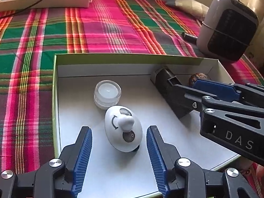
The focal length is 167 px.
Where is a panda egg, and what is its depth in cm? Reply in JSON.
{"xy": [123, 132], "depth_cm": 13.8}
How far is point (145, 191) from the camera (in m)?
0.127
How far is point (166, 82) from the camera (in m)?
0.192
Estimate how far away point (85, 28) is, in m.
0.265
